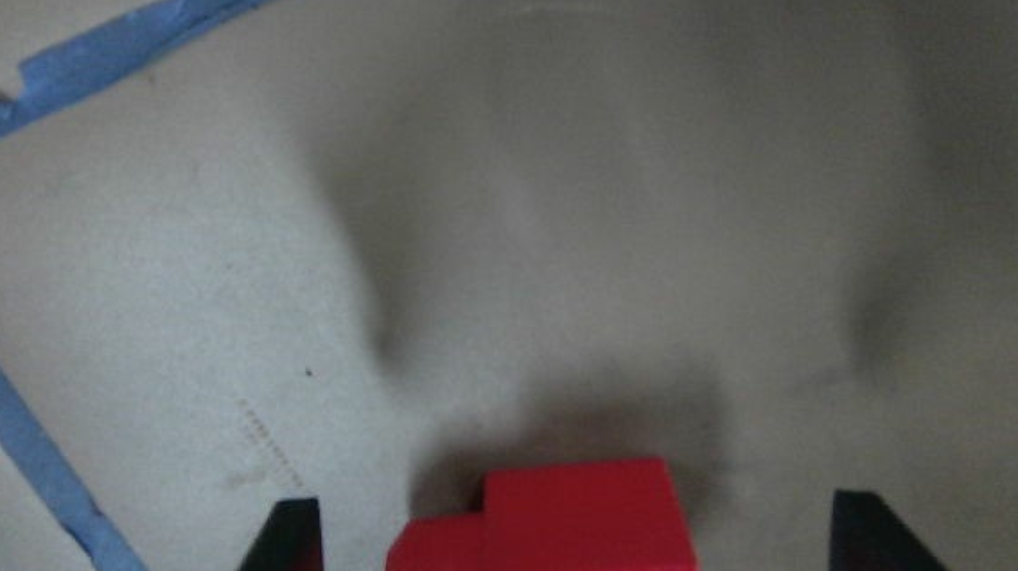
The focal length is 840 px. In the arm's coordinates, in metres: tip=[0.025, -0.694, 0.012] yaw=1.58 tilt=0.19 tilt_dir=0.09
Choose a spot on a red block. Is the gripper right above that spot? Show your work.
Red block: pixel (575, 553)
Where the gripper would land: (571, 512)
Offset right in the image ≈ 0.000 m
Offset up in the image ≈ 0.000 m
Image right, in the arm's axes = (cos(yaw), sin(yaw)) = (cos(1.58), sin(1.58)) = (-0.009, 1.000)
Image up, in the arm's axes = (-sin(yaw), cos(yaw)) = (-1.000, -0.009)
Move = offset right × image right + offset up × image up = 0.000 × (-0.009, 1.000) + 0.000 × (-1.000, -0.009) = (0.000, 0.000) m
New position = tip + move = (0.025, -0.694) + (0.000, 0.000) = (0.025, -0.694) m
Distance to move = √(0.000² + 0.000²) = 0.000 m
Lined up (within 0.02 m)? 0.000 < 0.02, so yes
